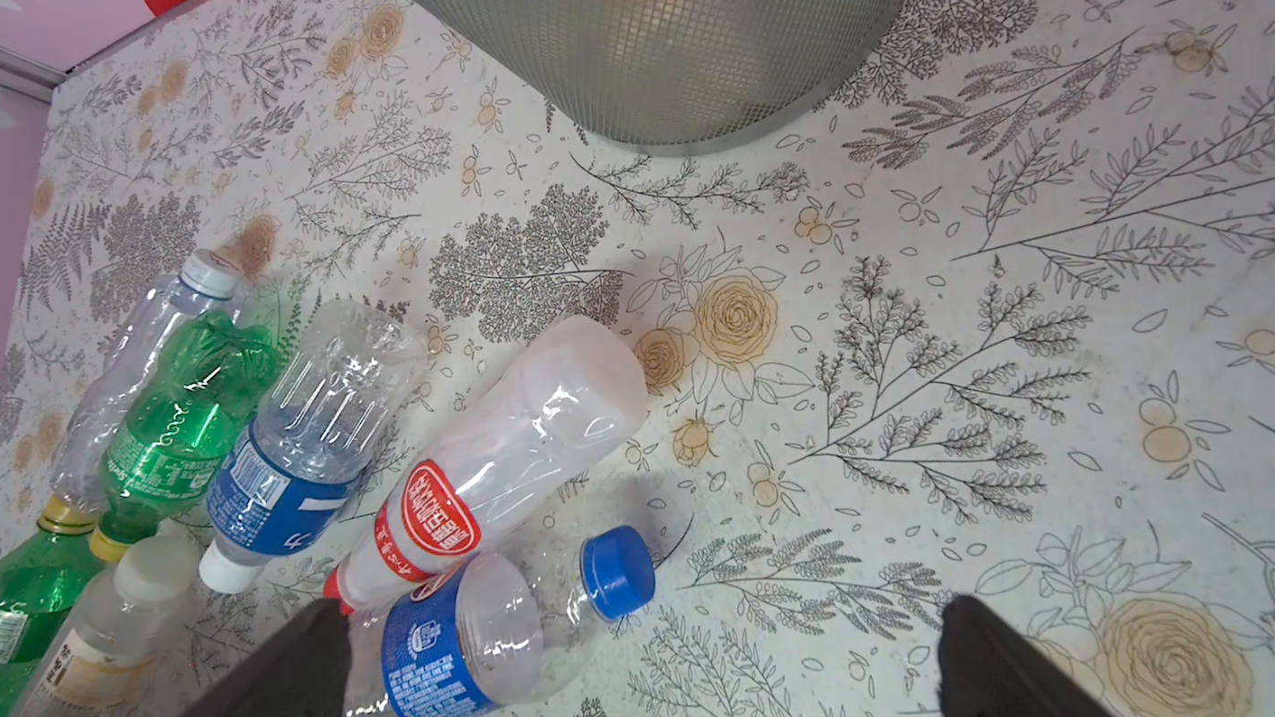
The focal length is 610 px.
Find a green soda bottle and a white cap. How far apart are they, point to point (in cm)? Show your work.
Green soda bottle: at (217, 369), depth ≈ 37.0 cm
White cap: at (158, 568), depth ≈ 37.1 cm
Offset across the image ≈ 12.1 cm
Depth offset = 37.1 − 37.0 = 0.1 cm
Distance = √(offset across the image² + depth offset²) = √(12.1² + 0.1²) = 12.1 cm
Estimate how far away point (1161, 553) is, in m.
0.201
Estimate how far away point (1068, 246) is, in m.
0.228
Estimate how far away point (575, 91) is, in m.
0.248
